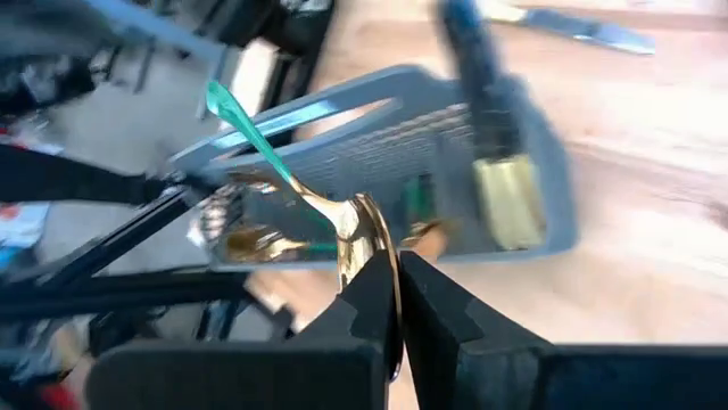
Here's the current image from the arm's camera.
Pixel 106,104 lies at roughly 295.2 centimetres from the camera.
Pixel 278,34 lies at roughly 46.2 centimetres from the camera.
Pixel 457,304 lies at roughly 7.1 centimetres from the camera.
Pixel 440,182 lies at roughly 23.5 centimetres from the camera.
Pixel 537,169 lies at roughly 18.5 centimetres from the camera.
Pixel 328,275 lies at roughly 45.4 centimetres from the camera.
